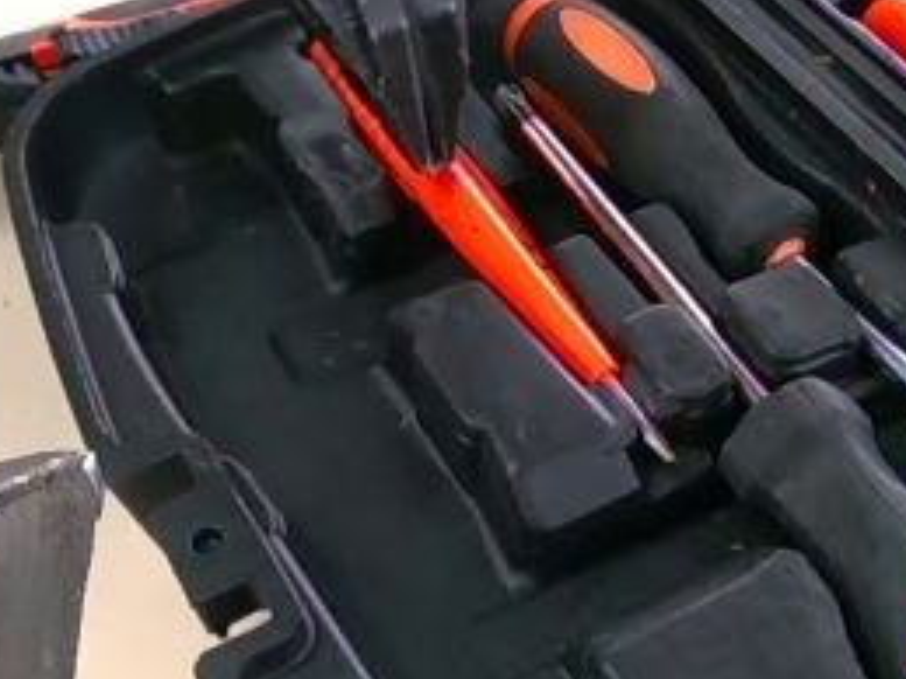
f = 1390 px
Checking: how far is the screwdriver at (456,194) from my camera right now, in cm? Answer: 23.7 centimetres
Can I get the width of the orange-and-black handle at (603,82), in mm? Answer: 21 millimetres
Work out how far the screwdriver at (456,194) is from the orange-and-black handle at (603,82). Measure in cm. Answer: 3.5 centimetres
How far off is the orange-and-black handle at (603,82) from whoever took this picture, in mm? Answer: 246 millimetres
